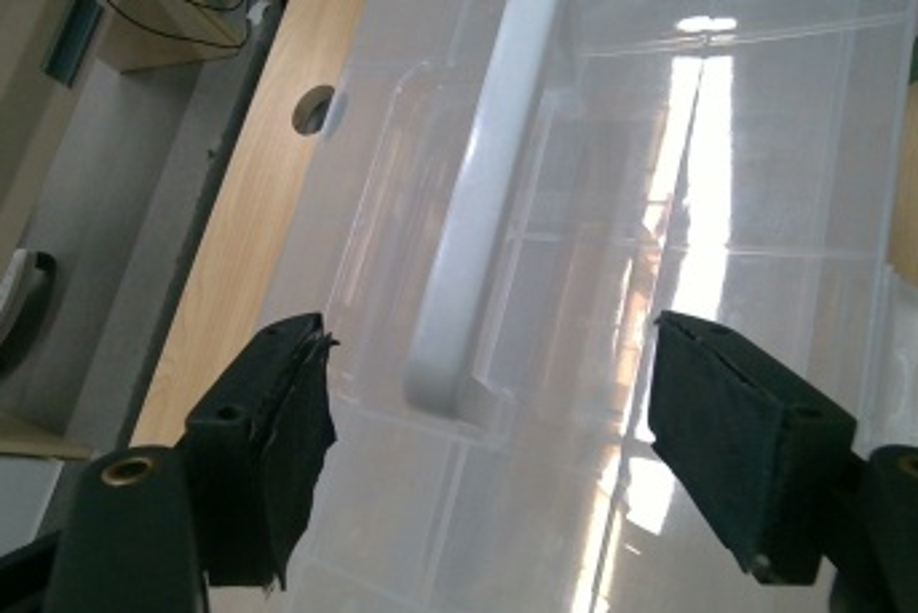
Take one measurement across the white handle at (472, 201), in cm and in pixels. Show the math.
Physical size ≈ 1.2 cm
Opposite edges: (453, 197), (505, 210)
Size in pixels = √((505 - 453)² + (210 - 197)²) = 54 px
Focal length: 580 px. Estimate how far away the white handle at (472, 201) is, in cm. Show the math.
Distance = focal length × physical size / size in pixels = 580 × 1.2 / 54 = 12.9 cm
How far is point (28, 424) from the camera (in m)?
1.550
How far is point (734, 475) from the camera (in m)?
0.079
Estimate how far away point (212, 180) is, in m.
1.493
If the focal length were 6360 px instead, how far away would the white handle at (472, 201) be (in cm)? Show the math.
Distance = focal length × physical size / size in pixels = 6360 × 1.2 / 54 = 141.3 cm
